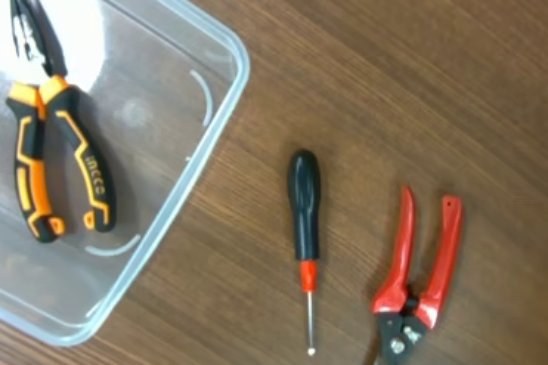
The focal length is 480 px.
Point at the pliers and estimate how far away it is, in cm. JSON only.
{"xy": [406, 314], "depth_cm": 35.4}
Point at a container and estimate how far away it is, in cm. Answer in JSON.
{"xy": [154, 58], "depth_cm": 32.3}
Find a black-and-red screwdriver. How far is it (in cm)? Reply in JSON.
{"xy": [302, 170], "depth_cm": 32.5}
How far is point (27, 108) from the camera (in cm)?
30.0
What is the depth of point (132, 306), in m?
0.343
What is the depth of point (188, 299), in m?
0.346
